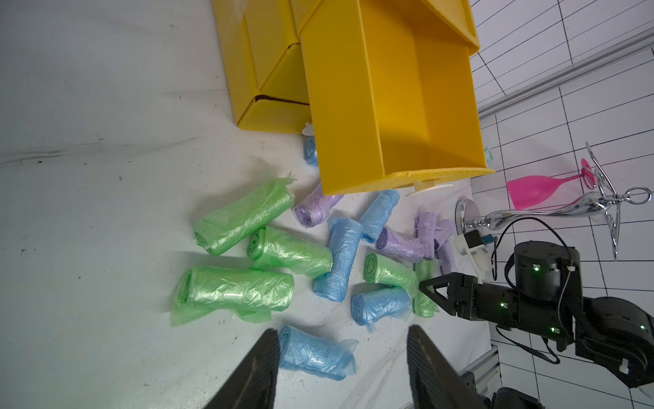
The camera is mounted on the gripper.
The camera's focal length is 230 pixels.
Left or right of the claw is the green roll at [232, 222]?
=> left
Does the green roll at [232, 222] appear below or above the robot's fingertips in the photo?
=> above
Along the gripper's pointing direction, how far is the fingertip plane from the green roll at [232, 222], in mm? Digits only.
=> 137
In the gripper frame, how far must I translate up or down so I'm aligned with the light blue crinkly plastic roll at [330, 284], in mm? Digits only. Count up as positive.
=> -135
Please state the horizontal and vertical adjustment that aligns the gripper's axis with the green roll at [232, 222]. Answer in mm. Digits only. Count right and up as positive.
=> [-105, -31]
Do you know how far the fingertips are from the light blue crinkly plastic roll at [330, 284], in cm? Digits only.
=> 21.1
